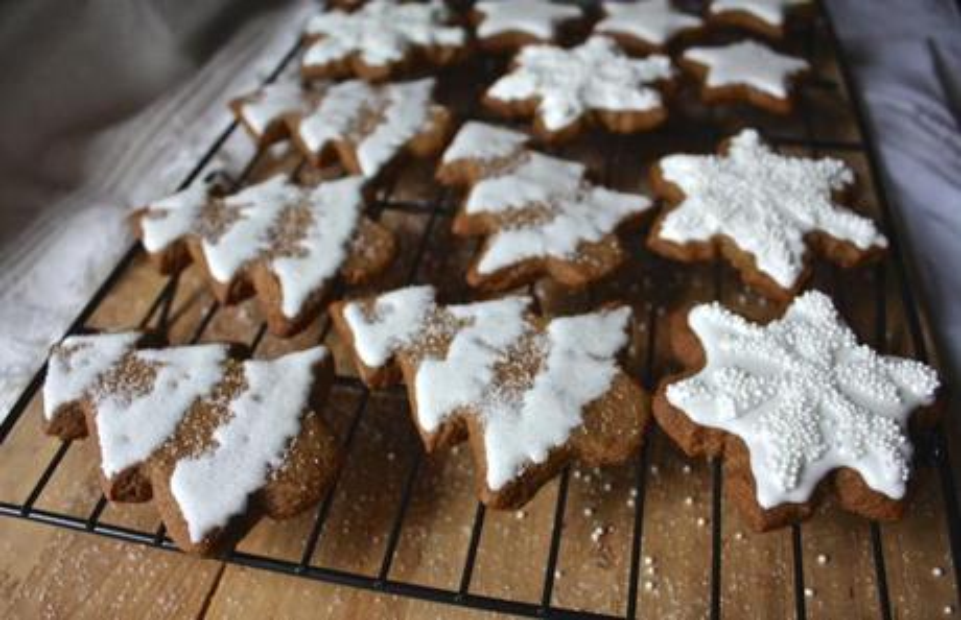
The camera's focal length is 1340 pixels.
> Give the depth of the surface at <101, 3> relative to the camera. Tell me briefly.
0.431 m.
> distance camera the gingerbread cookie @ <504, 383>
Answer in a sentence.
It's 0.335 m away.
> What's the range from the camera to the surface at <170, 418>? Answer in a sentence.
I'd estimate 0.333 m.
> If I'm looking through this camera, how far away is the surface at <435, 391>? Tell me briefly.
0.334 m, roughly.
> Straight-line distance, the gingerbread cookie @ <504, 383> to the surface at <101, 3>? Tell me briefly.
About 0.198 m.
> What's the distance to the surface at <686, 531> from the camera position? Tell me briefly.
Maybe 0.338 m.
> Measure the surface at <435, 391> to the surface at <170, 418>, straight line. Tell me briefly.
0.066 m
